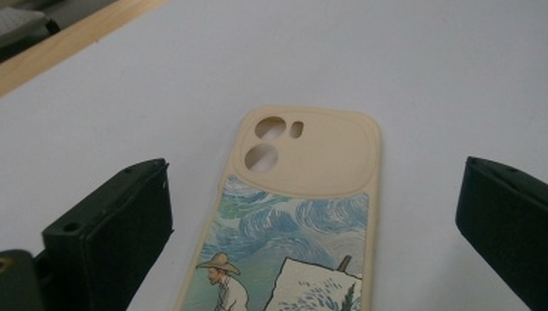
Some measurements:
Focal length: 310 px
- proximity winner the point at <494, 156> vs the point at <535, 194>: The point at <535, 194>.
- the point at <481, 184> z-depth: 8.1cm.
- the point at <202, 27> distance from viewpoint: 26.6cm.
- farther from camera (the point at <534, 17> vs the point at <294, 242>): The point at <534, 17>.
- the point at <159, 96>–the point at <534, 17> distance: 27.6cm.
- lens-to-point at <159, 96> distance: 22.5cm.
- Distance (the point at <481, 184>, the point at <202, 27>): 24.8cm.
